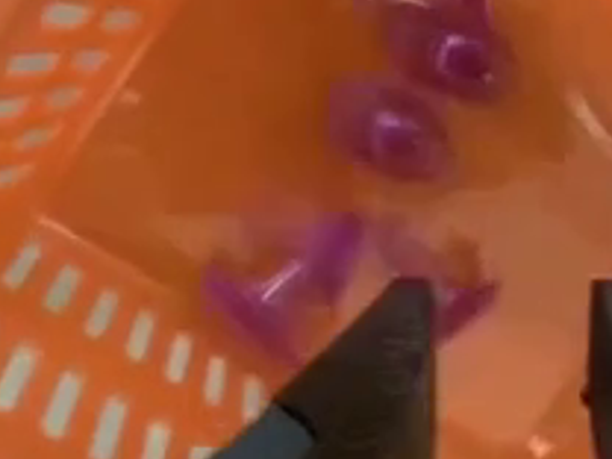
Q1. At what distance from the camera does the spot at (513, 433) appear, in centimetres?
A1. 18.1

Q2. Estimate the distance between the camera and the spot at (457, 280). [centimetres]
A2. 17.1

Q3. Length of the straight line joining the spot at (457, 280) and the spot at (513, 433), in centimetres?
A3. 3.4

Q4. Camera distance of the spot at (248, 345), in centimetres?
A4. 16.8

Q5. How much distance separates the camera from the spot at (13, 419), in centimetres?
A5. 12.5

